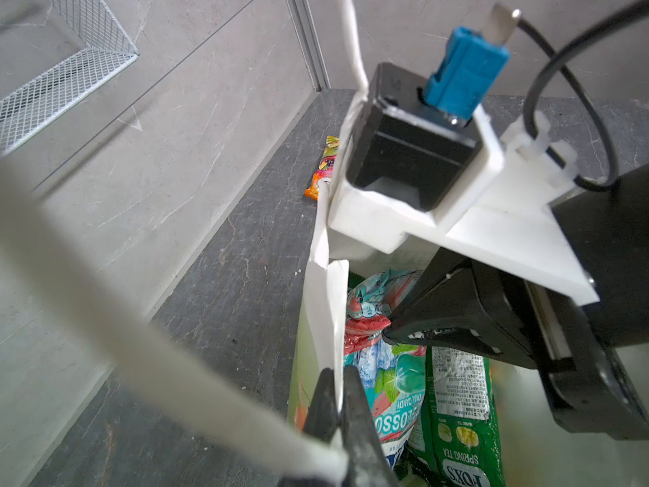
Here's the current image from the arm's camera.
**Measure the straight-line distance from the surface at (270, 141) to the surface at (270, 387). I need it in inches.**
19.5

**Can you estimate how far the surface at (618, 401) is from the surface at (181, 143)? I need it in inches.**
22.5

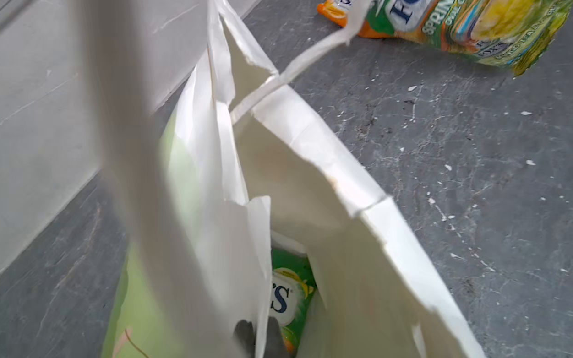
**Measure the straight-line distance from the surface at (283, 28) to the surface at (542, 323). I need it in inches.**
17.8

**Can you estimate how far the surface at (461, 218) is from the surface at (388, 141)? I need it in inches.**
4.0

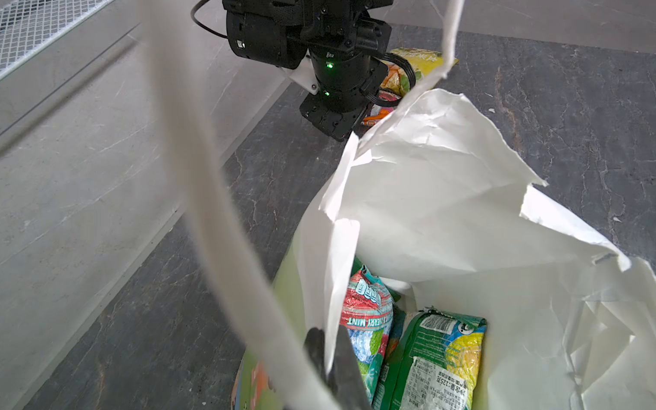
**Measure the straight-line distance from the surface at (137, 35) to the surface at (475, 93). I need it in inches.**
20.3

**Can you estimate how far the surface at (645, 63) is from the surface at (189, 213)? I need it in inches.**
29.3

